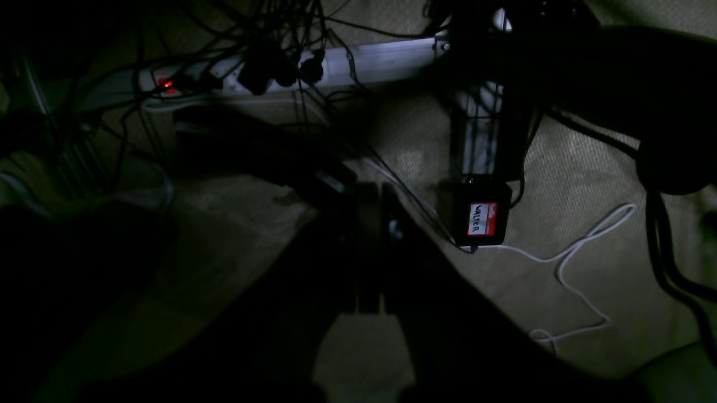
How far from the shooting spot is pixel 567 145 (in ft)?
2.161

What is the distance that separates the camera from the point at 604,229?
74.7 cm

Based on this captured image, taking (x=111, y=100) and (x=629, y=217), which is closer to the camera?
(x=111, y=100)

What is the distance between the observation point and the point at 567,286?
844mm

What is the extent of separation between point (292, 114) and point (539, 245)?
0.693 m

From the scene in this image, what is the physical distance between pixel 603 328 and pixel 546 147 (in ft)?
2.156

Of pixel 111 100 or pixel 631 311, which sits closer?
pixel 111 100

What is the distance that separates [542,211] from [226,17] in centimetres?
77.1

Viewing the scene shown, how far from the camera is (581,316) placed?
2.909ft

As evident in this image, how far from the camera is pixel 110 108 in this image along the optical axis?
0.534m

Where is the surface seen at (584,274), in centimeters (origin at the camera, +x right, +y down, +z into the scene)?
(62.0, 19.9, 81.8)

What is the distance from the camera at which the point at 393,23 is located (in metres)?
0.477

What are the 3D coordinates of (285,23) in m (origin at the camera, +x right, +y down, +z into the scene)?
(-0.111, -0.271, 0.469)

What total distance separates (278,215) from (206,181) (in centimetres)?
15.5

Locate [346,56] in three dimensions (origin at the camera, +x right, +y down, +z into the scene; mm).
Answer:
(-19, -233, 494)

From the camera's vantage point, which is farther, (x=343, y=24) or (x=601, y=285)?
(x=601, y=285)

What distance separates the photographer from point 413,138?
560mm

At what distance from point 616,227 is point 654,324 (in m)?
0.410

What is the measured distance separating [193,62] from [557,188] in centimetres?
78.6

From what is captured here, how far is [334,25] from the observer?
478mm

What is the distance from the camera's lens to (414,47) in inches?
18.87
